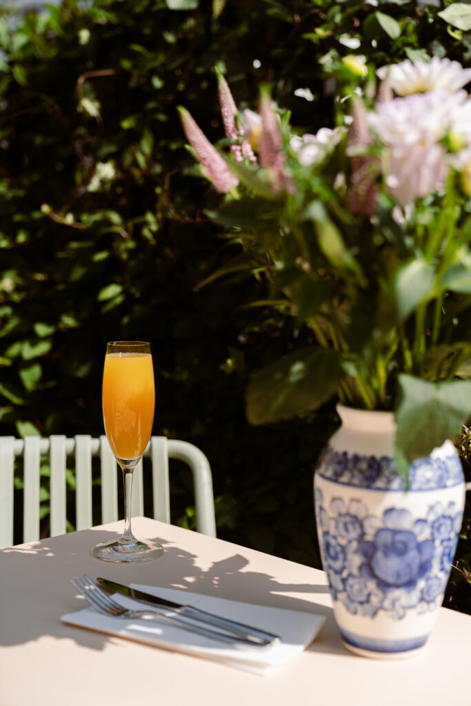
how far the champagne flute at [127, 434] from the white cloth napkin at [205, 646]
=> 13.8 inches
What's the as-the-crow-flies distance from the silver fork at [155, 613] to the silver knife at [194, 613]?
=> 1.4 inches
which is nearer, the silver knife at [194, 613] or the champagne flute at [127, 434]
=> The silver knife
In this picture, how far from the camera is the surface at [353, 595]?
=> 35.2 inches
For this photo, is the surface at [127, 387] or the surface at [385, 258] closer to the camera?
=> The surface at [385, 258]
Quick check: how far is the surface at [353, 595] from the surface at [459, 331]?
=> 9.2 inches
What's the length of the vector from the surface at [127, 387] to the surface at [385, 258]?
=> 18.3 inches
